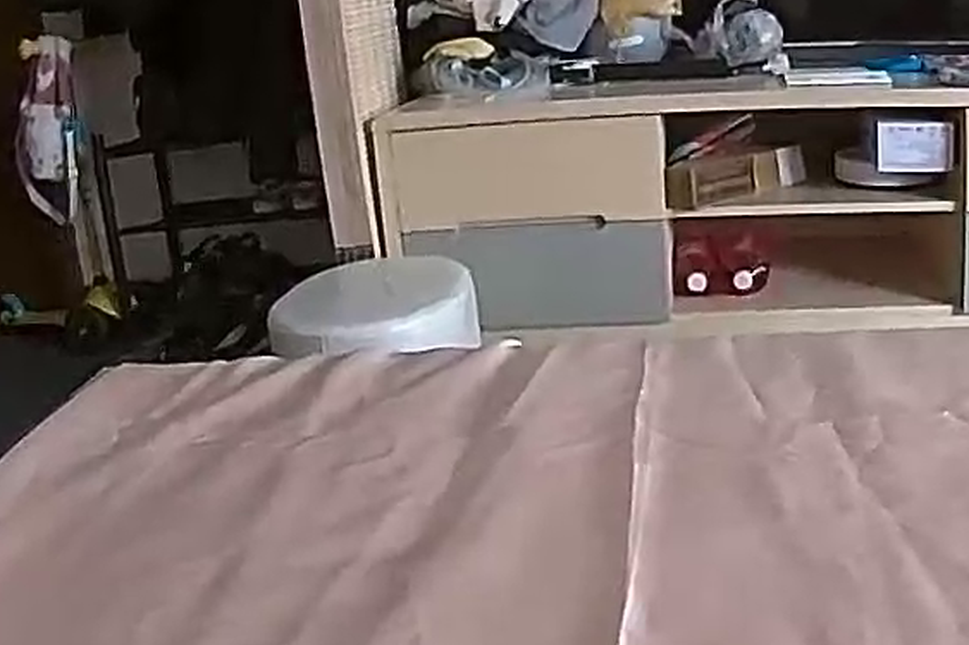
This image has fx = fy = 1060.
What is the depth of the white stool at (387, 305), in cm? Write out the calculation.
Real size ≈ 31.0 cm
Endpoints: (269, 311), (477, 302)
Apparent size = sqrt((477 - 269)^2 + (311 - 302)^2) = 208 px
Depth = focal length * real size / apparent size = 1060 * 31.0 / 208 = 158.0 cm
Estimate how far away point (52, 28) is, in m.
2.152
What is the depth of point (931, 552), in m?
0.474
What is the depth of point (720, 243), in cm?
188.0
